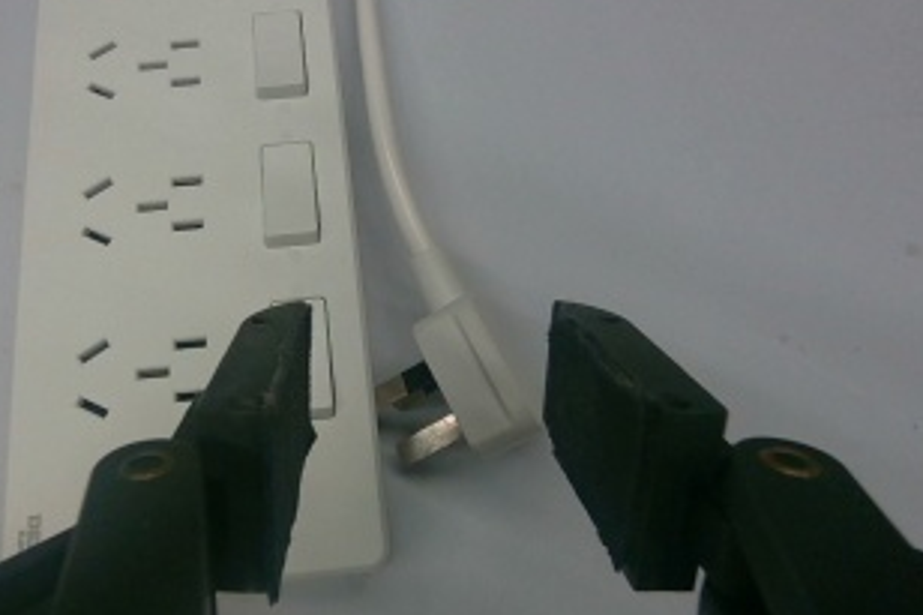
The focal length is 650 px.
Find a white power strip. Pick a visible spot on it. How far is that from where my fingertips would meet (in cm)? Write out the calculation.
Where the fingertips would meet: pixel (425, 352), depth ≈ 11.2 cm
White power strip: pixel (190, 190), depth ≈ 16.9 cm
Ahead = object depth − fingertip depth = 16.9 − 11.2 = 5.7 cm
Right of the fingertips ≈ -5.6 cm
Down from the fingertips ≈ -3.9 cm
Straight-line distance = √(ahead² + right² + down²) = √(5.7² + (-5.6)² + (-3.9)²) = 8.9 cm
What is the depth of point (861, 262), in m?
0.19
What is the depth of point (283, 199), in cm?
16.7
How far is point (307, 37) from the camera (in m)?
0.18
